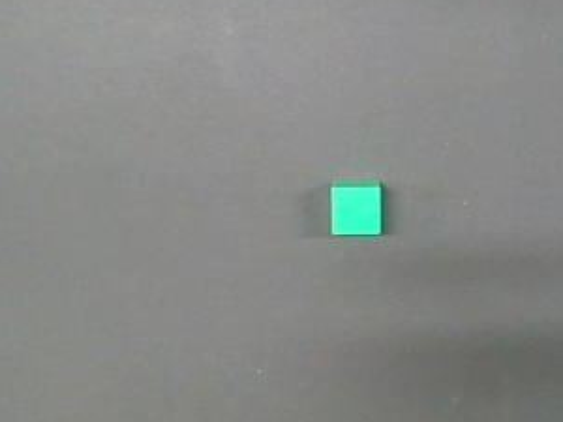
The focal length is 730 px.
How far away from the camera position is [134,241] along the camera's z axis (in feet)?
1.917

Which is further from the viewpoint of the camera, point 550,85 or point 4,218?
point 4,218

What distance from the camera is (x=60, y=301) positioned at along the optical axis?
59.9 centimetres

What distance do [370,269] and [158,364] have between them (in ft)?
0.618

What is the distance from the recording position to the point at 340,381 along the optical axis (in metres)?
0.582

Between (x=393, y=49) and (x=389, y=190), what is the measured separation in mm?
105

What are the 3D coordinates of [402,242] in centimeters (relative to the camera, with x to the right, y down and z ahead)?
(9.5, 2.5, 55.9)

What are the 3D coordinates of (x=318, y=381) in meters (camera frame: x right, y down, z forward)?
(0.030, 0.138, 0.584)

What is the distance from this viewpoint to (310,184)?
561 mm

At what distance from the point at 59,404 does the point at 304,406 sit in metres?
0.201

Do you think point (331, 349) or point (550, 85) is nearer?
point (550, 85)

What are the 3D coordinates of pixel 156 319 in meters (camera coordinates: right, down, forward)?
(-0.098, 0.087, 0.592)

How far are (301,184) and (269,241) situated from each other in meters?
0.051

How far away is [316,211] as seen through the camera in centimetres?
56.3

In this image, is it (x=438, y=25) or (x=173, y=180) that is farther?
(x=173, y=180)

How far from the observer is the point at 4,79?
0.575 metres

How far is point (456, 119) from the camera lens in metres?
0.539

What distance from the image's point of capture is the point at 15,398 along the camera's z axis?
617mm

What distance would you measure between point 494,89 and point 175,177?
0.251 meters

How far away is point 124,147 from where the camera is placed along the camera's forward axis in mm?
573

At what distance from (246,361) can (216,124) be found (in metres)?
0.189
